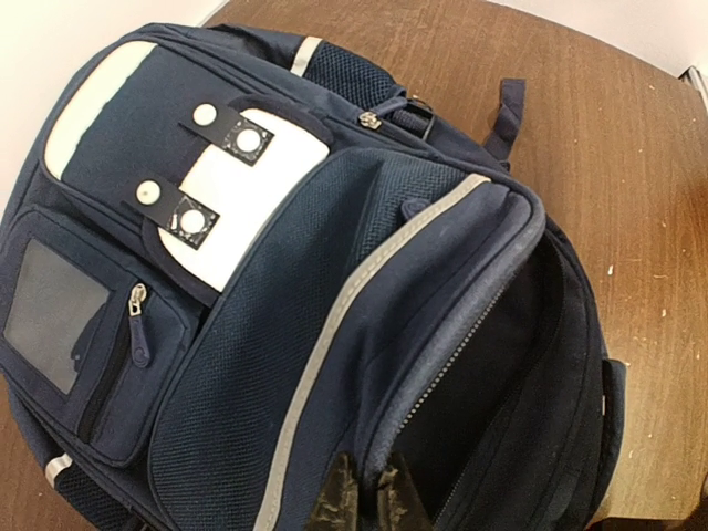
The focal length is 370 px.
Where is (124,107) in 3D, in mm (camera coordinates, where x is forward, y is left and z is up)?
(192, 156, 110)

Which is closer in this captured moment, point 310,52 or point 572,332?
point 572,332

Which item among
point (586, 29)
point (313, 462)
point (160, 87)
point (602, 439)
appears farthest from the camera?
point (586, 29)

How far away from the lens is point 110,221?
0.190 meters

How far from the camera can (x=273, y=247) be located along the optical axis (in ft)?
0.650

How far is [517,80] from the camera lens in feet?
1.104

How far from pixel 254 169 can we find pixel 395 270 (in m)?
0.123

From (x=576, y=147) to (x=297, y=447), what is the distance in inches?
13.59

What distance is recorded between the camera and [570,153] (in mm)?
300

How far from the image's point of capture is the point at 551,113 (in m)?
0.319

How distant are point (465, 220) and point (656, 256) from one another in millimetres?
260

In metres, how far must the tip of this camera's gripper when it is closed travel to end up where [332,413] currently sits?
0.028

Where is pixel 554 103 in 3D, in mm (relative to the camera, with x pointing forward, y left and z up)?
(324, -200, 180)

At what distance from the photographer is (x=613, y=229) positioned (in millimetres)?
271

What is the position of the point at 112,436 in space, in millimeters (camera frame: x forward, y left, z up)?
(165, 143, -91)

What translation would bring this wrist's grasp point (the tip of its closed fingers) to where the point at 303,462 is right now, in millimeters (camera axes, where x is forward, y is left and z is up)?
(26, 22, -13)

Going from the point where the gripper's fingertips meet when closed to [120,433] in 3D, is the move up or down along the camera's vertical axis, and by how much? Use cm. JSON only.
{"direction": "down", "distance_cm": 3.5}

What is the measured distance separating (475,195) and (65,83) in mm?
418

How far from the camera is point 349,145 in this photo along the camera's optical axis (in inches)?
8.67

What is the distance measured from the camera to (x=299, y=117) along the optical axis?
21.3 centimetres

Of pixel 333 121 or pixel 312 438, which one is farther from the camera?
pixel 333 121

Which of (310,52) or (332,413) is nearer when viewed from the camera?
(332,413)

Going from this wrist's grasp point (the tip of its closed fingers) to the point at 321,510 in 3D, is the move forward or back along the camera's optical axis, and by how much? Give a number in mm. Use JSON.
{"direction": "back", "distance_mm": 28}

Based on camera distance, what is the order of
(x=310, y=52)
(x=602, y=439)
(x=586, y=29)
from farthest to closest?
(x=586, y=29)
(x=310, y=52)
(x=602, y=439)

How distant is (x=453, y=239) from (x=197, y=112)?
177mm

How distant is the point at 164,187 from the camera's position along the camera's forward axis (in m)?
0.191

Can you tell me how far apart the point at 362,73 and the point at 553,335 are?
0.718 feet
